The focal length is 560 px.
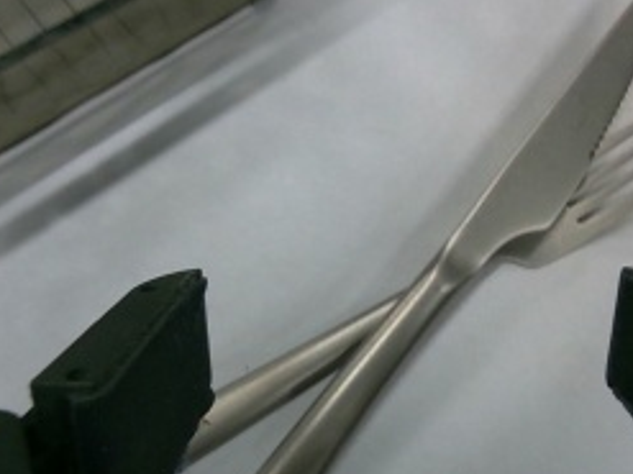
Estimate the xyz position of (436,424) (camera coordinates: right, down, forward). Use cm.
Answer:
(3.3, 5.1, 14.7)

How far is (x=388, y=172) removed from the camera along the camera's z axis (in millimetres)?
168

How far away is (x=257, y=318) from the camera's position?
154 millimetres

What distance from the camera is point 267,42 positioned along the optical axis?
0.589ft

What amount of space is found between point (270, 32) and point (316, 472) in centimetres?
13.2

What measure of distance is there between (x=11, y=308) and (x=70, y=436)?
4.04 inches

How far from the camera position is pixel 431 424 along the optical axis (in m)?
0.147

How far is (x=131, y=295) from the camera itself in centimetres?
8.9

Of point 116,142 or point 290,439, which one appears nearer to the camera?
point 290,439

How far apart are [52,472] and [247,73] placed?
0.135 m

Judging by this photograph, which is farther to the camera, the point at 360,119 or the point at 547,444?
the point at 360,119

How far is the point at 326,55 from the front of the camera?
179mm

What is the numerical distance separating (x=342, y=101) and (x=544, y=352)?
0.097m

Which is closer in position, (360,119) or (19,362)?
(19,362)

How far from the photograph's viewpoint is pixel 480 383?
0.494 ft

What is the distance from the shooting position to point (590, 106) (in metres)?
0.160

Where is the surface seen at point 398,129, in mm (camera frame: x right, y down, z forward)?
(26, -33, 172)

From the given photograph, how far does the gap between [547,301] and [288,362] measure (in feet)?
0.254

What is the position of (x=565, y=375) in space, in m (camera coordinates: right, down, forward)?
(0.071, 0.040, 0.152)

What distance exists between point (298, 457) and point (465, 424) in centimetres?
4.6

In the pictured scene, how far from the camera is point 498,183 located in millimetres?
153
